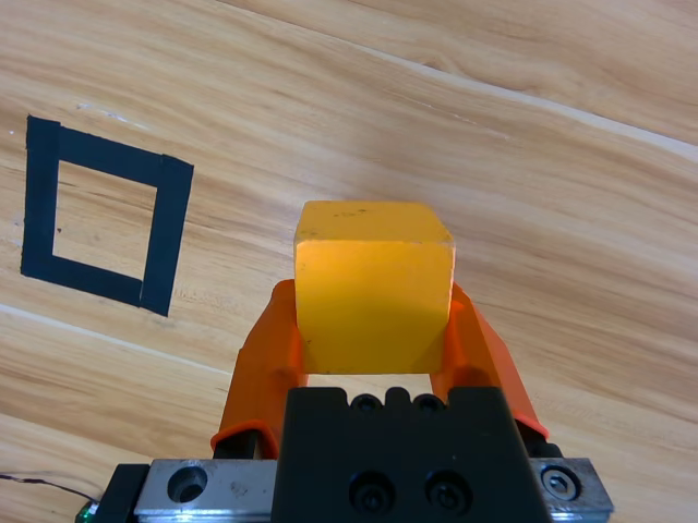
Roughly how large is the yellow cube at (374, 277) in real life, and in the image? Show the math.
Actual size ≈ 5.4 cm
Opposite edges: (374, 202), (374, 373)
Size in pixels = 373 - 202 = 171 px
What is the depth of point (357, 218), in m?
0.13
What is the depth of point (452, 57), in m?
0.22
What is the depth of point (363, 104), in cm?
23.4
